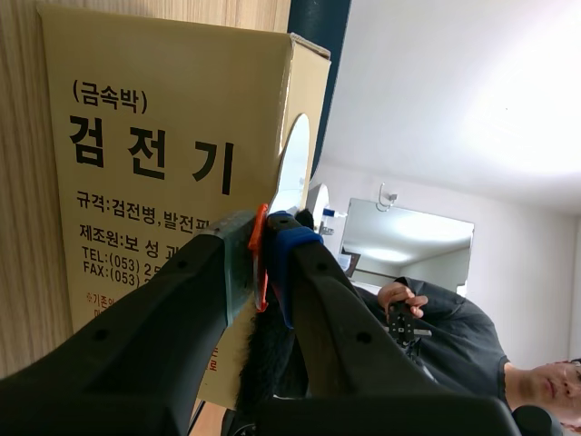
(1) How far off is the surface at 115,74 from whoever took this picture, in centimeters? Answer in JSON.
Solution: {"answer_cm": 13.4}
(2) Tell me the depth offset from the surface at 70,185 to the surface at 504,214. Measure in centimeters. Answer in JSON.
Solution: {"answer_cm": 230.6}
(3) Work out how far the surface at 504,214 is from the surface at 246,231. Measure in centimeters. Answer in JSON.
Solution: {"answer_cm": 278.1}
(4) What's the distance from my viewpoint to the surface at 246,231, in centimeters? Answer in JSON.
Solution: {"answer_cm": 9.9}
(5) How far is the surface at 449,230 away from the surface at 516,303, in centimeters? Answer in JSON.
Solution: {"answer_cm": 64.1}
